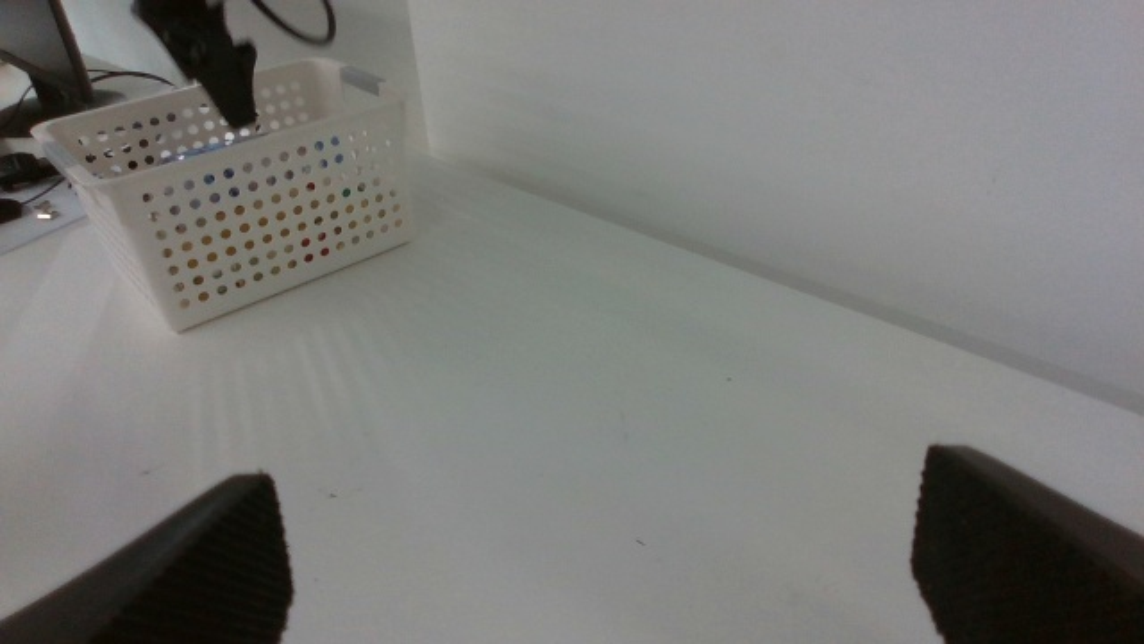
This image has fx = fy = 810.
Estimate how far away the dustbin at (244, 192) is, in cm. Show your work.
True size ≈ 25.7 cm
Endpoints: (98, 230), (403, 151)
Size in pixels = √((403 − 98)² + (230 − 151)²) = 315 px
Depth = focal length × true size ÷ size in pixels = 810 × 25.7 ÷ 315 = 66.1 cm
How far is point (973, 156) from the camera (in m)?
0.57
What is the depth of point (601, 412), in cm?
55.2
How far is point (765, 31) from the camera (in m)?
0.63
